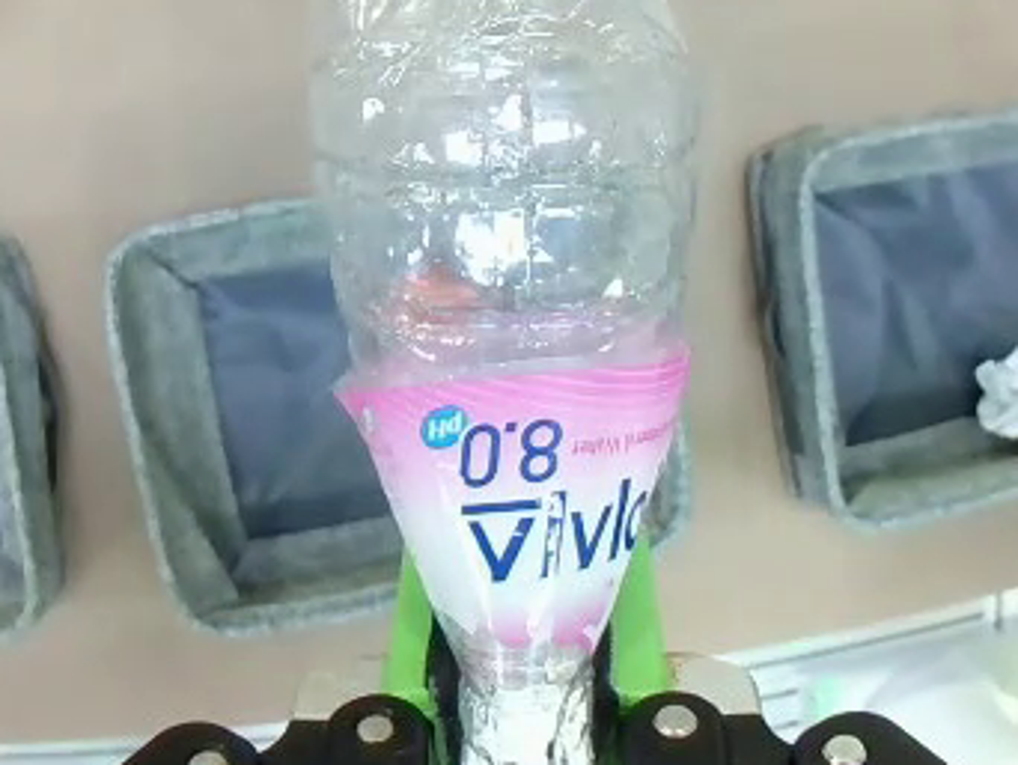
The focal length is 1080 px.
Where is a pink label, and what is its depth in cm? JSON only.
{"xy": [522, 474], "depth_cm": 11.4}
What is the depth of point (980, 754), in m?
0.69
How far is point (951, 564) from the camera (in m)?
0.67
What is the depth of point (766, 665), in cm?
81.6
